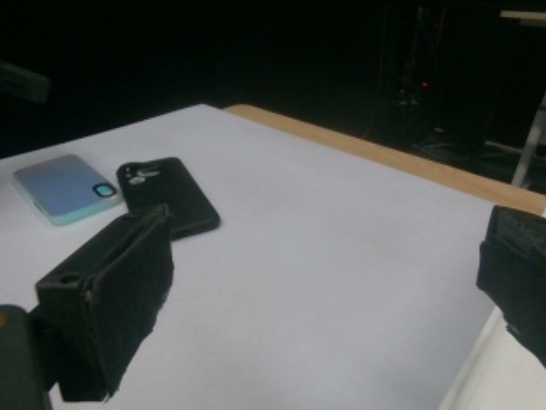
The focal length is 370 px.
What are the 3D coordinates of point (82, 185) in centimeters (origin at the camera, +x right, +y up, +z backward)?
(-21.0, 2.2, -41.8)

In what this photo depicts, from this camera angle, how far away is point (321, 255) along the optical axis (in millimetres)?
324

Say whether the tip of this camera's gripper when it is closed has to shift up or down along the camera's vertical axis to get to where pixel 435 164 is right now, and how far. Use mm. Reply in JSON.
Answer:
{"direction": "up", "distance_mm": 63}

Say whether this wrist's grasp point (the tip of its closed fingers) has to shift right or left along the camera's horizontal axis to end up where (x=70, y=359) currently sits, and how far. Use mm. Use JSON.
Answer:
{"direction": "left", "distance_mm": 48}

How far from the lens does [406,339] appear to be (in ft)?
0.811

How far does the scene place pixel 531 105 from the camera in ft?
5.714

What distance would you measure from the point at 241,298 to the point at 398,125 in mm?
1715

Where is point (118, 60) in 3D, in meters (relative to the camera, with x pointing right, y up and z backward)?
(-0.468, 0.439, -1.141)

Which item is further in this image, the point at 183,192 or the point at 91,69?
the point at 91,69

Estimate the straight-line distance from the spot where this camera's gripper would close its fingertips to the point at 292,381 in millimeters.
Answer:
151

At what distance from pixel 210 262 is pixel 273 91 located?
1.455m

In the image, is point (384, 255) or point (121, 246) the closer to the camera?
point (121, 246)

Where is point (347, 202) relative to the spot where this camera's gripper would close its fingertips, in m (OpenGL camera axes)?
(0.067, 0.009, -0.285)

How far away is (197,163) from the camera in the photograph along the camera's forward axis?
484mm

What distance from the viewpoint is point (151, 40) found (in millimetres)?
1200

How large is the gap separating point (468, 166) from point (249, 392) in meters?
1.893

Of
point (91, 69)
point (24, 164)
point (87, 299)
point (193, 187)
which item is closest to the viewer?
point (87, 299)

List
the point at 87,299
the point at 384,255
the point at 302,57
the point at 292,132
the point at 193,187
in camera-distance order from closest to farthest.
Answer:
the point at 87,299 → the point at 384,255 → the point at 193,187 → the point at 292,132 → the point at 302,57

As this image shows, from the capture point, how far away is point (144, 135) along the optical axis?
1.853ft

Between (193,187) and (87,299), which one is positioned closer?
(87,299)

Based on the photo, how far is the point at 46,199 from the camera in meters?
0.399

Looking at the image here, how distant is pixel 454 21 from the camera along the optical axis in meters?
1.783

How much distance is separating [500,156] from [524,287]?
2157 millimetres

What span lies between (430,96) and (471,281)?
1.916 metres

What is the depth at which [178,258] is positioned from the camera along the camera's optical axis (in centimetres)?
32.4

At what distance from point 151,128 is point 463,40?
1550 millimetres

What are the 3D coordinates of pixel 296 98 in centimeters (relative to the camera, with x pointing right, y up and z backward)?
(10.4, 47.1, -163.4)
